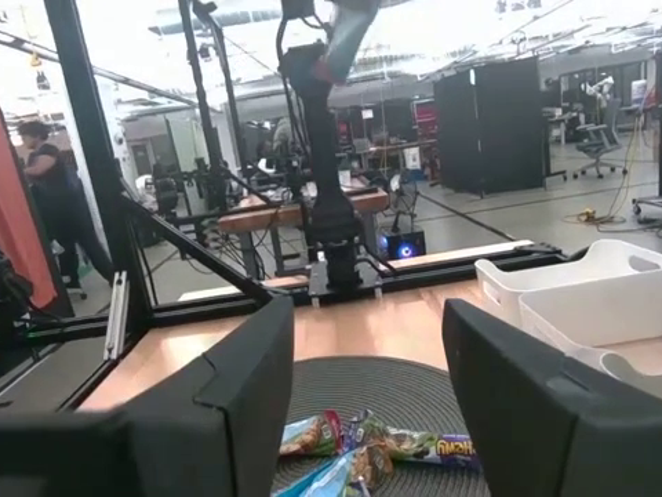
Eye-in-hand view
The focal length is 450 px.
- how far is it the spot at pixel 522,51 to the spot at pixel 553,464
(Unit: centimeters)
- That's roughly 594.6 cm.
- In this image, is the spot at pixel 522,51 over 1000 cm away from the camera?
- no
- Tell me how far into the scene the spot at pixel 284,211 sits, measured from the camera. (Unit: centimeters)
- 200.4 cm.
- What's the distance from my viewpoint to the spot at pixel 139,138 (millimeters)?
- I'd estimate 4353 mm.
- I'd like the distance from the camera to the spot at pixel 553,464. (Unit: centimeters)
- About 6.4 cm.
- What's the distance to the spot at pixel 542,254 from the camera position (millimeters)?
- 775 mm or so.
